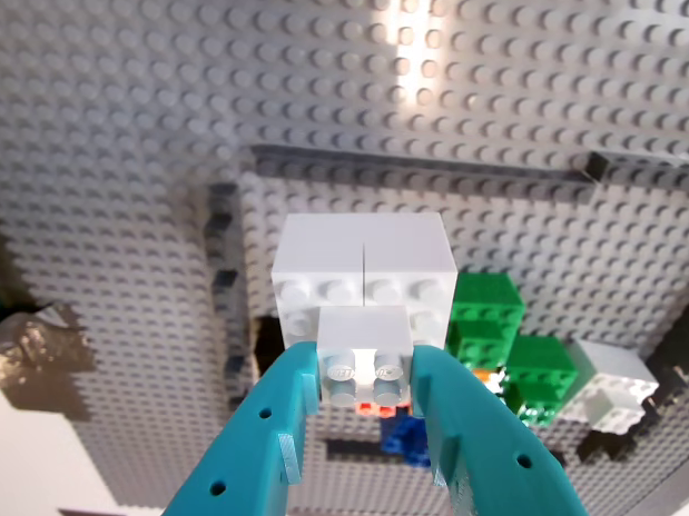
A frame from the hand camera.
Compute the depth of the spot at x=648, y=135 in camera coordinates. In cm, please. It's 12 cm away.
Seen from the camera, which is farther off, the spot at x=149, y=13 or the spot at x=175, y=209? I think the spot at x=175, y=209.
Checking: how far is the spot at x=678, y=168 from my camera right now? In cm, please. 12 cm from the camera.
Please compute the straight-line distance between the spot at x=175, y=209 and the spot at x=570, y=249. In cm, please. Approximately 14 cm.
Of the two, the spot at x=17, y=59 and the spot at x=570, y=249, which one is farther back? It's the spot at x=570, y=249.
